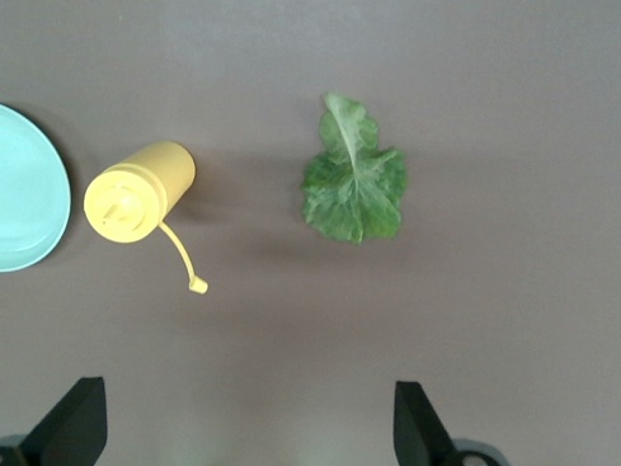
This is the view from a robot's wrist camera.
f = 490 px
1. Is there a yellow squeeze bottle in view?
Yes.
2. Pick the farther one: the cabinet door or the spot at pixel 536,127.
No cabinet door in this image.
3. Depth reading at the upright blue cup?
Not visible.
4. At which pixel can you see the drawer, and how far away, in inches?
Not in frame.
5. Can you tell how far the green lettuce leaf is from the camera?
About 21.0 inches.
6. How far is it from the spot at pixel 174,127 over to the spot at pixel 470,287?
About 15.4 inches.
